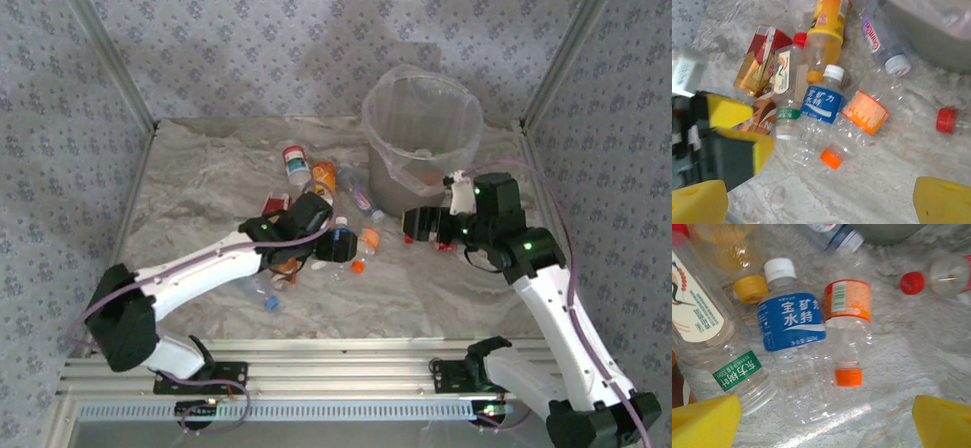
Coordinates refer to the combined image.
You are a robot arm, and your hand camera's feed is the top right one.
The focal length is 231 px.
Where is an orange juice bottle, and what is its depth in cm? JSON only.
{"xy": [829, 13], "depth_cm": 38.2}
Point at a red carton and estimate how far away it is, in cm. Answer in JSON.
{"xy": [755, 58], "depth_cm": 43.5}
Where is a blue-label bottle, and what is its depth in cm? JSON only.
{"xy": [823, 105], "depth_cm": 33.4}
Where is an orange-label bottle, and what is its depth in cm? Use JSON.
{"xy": [864, 112], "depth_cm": 30.2}
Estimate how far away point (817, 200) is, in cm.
36.0
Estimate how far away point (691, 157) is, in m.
0.206
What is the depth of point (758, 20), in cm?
57.5
